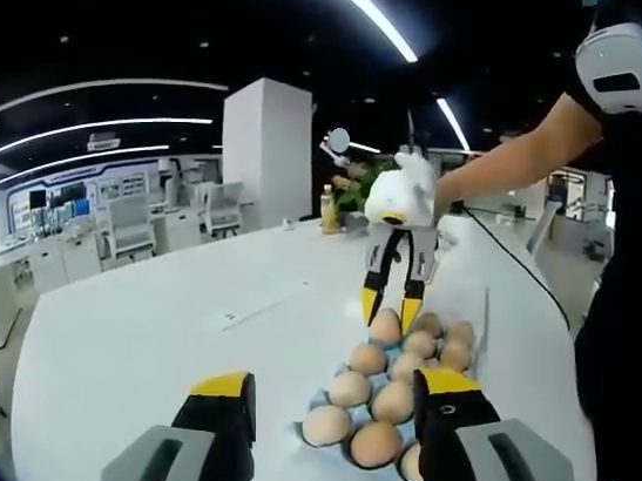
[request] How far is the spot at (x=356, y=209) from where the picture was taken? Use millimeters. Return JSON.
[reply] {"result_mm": 1019}
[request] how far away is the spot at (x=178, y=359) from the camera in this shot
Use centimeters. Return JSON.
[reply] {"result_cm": 28.5}
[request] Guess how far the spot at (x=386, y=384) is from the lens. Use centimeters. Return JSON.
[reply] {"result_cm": 20.9}
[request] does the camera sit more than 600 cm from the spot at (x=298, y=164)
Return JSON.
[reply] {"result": false}
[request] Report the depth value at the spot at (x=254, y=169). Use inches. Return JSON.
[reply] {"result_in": 118.7}
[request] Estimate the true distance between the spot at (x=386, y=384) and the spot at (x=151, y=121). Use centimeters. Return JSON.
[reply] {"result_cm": 520.9}
